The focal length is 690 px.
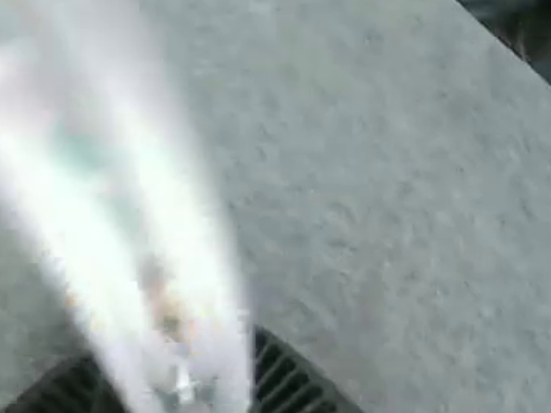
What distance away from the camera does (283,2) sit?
1.383 feet

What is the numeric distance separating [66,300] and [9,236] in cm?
3.8

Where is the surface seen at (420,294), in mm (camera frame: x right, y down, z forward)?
(76, 46, 370)

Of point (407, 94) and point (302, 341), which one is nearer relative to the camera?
point (302, 341)

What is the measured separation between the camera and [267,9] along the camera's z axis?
0.41 meters

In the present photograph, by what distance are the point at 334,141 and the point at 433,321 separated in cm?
11.1

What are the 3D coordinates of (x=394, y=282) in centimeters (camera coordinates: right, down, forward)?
(6.2, 4.0, 36.7)

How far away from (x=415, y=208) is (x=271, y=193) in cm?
8.5

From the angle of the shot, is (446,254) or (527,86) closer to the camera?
(446,254)

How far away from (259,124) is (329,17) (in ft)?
0.31

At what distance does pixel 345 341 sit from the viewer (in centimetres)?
34.1

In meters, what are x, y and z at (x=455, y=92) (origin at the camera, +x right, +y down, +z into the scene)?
(0.109, -0.069, 0.440)

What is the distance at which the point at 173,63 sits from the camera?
37.5 cm

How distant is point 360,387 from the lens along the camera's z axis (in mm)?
334

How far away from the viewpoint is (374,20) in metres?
0.44

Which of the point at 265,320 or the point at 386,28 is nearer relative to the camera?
the point at 265,320

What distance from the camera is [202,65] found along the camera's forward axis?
0.38 meters

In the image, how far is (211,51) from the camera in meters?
0.39

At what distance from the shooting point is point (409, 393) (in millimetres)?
342

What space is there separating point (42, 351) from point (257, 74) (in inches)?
7.62

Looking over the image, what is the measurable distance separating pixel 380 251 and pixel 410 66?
0.424ft
